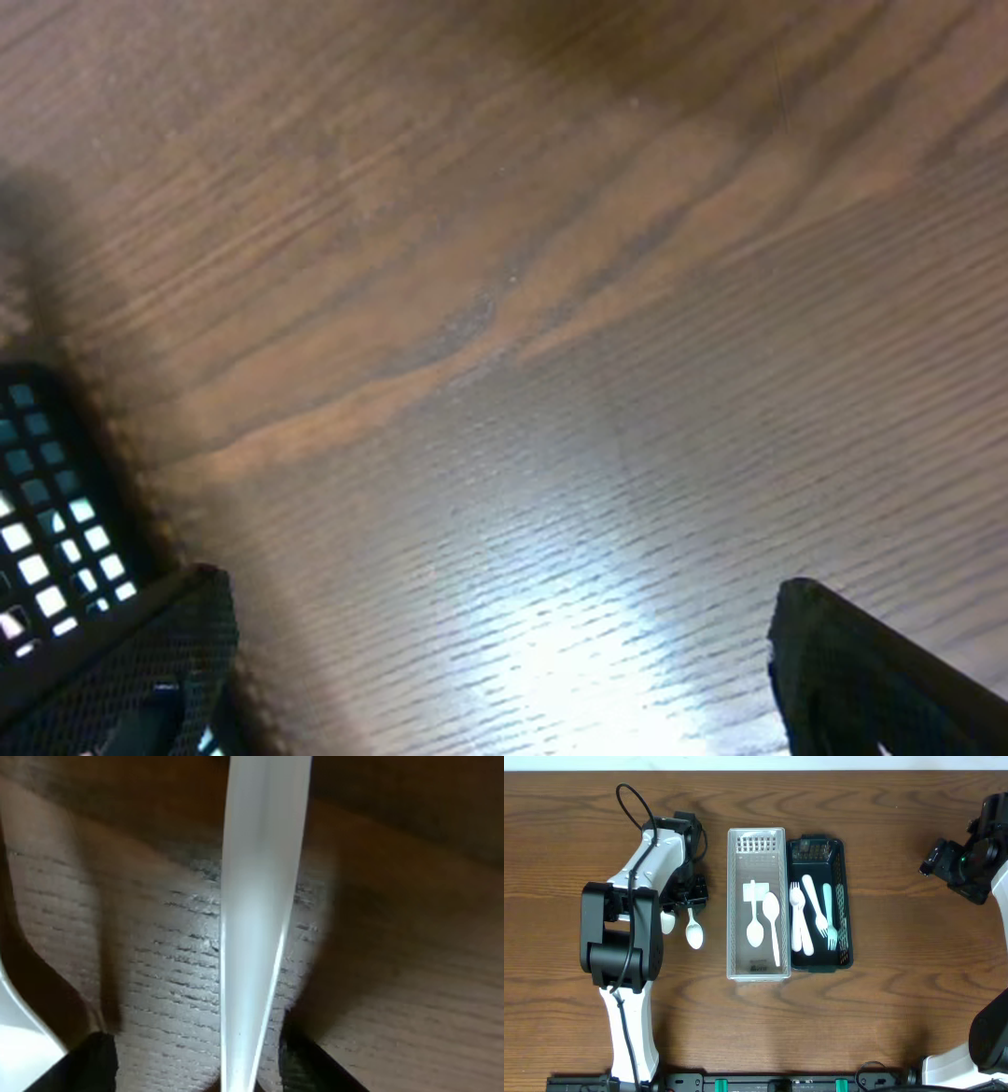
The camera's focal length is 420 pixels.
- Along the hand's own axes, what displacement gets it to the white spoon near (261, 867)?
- 0.012 m to the right, then 0.048 m up, then 0.007 m back
